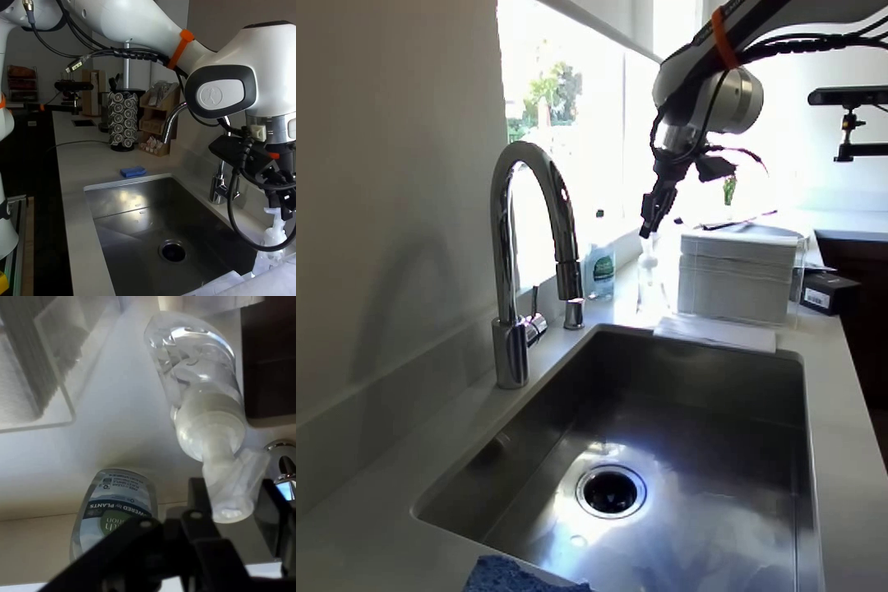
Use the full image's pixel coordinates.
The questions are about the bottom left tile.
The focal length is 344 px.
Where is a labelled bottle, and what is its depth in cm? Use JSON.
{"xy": [116, 508], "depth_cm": 36.1}
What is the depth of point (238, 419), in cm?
19.5
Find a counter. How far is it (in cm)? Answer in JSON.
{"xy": [109, 408], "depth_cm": 36.1}
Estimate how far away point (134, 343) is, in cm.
31.5
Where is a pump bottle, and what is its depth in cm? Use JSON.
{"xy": [193, 366], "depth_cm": 24.0}
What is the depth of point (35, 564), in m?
0.412
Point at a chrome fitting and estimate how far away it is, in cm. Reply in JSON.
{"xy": [288, 470], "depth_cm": 35.3}
